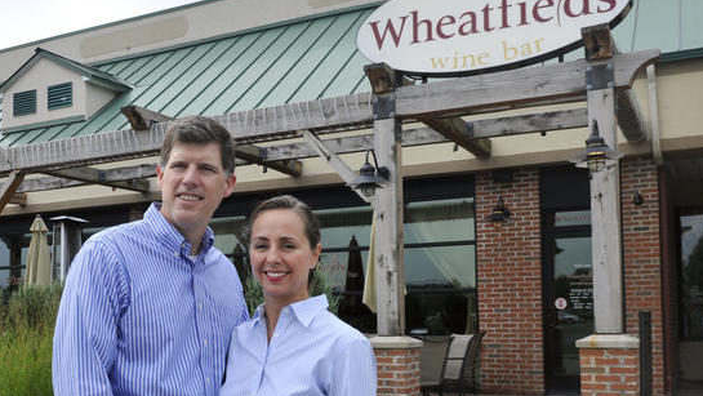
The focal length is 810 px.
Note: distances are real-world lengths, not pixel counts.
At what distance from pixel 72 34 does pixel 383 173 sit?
46.1 feet

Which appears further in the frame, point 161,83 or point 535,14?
point 161,83

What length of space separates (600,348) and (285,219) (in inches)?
212

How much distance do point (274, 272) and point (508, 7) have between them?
660 cm

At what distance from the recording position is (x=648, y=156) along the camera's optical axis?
1050cm

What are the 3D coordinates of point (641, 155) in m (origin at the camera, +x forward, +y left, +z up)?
(10.49, -3.77, 0.55)

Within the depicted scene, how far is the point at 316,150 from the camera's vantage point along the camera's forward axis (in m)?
9.08

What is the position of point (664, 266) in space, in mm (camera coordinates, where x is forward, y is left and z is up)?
(10658, -4133, -901)

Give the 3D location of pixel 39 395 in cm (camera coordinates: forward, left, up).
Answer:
(601, 230, -146)

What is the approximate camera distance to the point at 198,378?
2267 millimetres

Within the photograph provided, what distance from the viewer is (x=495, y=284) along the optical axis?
11343 millimetres

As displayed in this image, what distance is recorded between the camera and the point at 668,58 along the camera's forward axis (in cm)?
1030

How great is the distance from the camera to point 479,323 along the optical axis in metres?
11.5

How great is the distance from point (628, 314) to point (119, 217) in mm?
9230

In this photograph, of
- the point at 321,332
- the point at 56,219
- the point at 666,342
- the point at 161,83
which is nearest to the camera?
the point at 321,332

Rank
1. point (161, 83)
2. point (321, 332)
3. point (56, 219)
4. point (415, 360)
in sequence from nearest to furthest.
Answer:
point (321, 332) < point (415, 360) < point (56, 219) < point (161, 83)

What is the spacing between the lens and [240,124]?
9623mm

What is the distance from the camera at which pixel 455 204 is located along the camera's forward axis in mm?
11957

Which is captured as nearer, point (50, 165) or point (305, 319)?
point (305, 319)

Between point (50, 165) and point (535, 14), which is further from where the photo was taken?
point (50, 165)

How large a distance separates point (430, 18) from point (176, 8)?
36.0ft

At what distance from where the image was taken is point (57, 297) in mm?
10159

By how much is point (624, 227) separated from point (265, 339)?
9.13 meters
